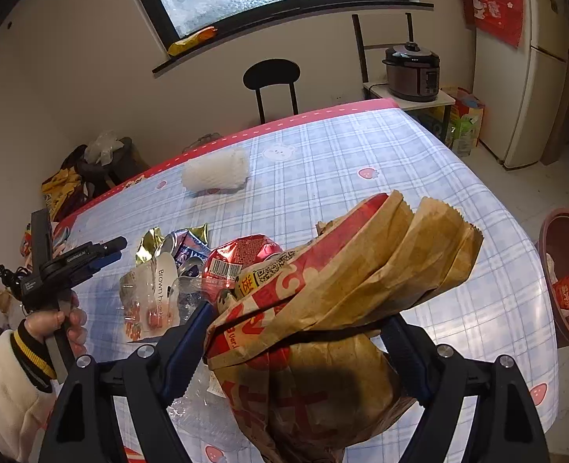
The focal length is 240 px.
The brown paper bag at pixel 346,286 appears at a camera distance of 7.4 centimeters.
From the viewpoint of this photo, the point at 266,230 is 33.6 centimeters away.
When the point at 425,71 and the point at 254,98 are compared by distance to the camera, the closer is the point at 425,71.
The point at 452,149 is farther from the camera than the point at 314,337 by 108.5 centimeters.
